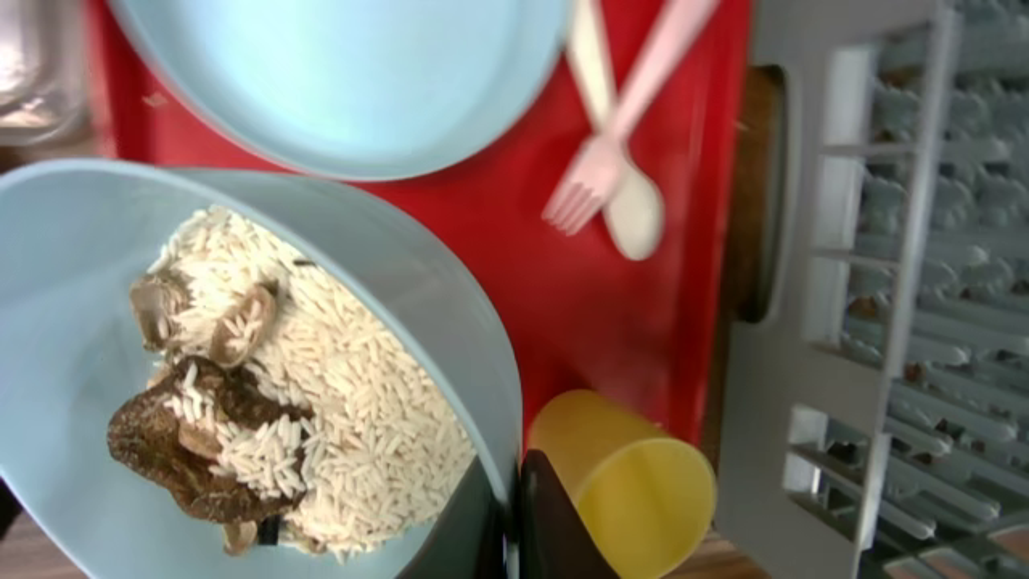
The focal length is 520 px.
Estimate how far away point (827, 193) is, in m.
0.266
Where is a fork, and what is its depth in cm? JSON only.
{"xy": [584, 192], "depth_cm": 26.3}
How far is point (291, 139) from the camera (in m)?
0.230
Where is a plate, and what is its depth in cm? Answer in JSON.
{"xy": [362, 89], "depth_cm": 23.8}
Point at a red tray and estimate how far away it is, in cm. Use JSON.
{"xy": [608, 319], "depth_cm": 30.4}
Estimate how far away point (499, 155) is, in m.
0.265
